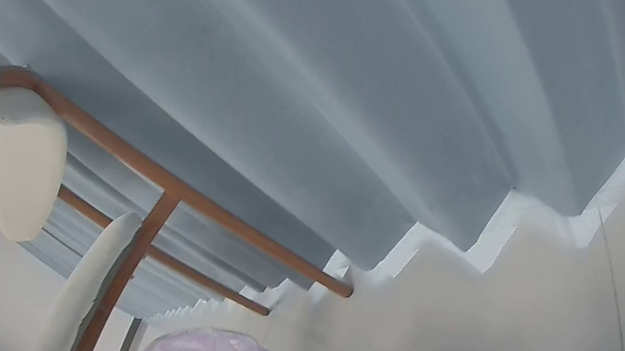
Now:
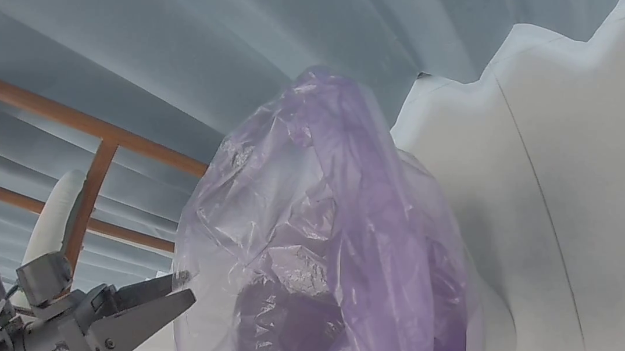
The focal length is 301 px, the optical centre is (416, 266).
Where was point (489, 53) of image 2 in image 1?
[598, 184]
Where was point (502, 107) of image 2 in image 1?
[600, 253]
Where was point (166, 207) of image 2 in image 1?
[226, 254]
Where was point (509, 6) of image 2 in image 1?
out of view
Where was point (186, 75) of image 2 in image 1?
[258, 146]
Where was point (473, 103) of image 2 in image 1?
[567, 239]
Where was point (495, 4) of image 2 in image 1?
[614, 127]
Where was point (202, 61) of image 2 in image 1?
[277, 134]
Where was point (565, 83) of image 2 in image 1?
out of view
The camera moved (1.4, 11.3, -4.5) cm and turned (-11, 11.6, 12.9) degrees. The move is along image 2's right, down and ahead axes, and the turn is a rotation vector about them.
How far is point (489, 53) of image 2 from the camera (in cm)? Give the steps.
Match in image 1: (598, 184)
Lens distortion: too large to triangulate
Estimated depth ≈ 39.7 cm
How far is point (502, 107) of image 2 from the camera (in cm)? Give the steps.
Match in image 1: (600, 253)
Lens distortion: too large to triangulate
Estimated depth ≈ 41.9 cm
